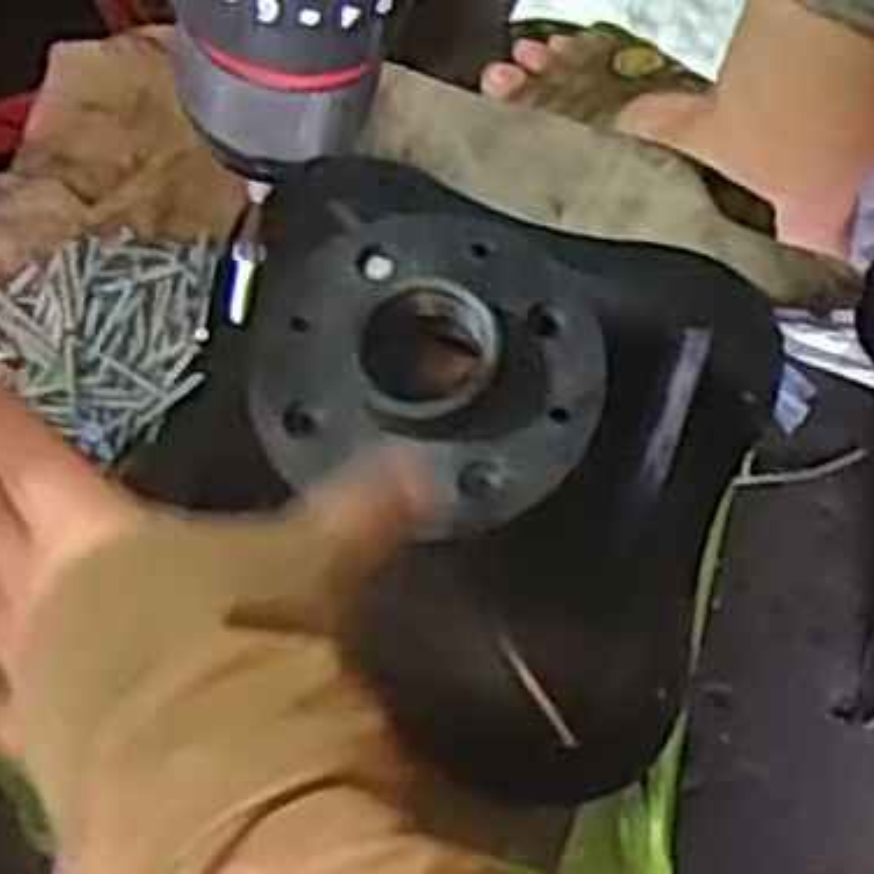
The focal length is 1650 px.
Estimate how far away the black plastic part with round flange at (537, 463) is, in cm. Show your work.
Opposite edges: (120, 475), (690, 653)
True size ≈ 17.7 cm
Apparent size = √((690 - 120)² + (653 - 475)²) = 597 px
Depth = focal length × true size / apparent size = 1650 × 17.7 / 597 = 48.9 cm
